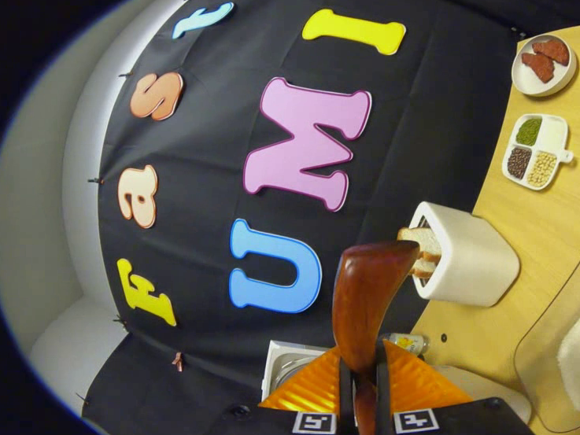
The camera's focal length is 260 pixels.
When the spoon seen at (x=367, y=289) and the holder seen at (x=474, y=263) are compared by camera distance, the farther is the holder.
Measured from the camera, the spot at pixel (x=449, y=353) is forty-two centimetres away.
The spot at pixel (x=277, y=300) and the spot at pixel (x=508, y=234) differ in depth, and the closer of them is the spot at pixel (x=508, y=234).
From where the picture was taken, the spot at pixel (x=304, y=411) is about six centimetres away.
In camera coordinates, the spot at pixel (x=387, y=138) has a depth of fifty-seven centimetres.
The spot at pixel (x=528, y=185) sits twenty-nine centimetres from the camera.
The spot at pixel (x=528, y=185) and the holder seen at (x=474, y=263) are twenty-one centimetres apart.
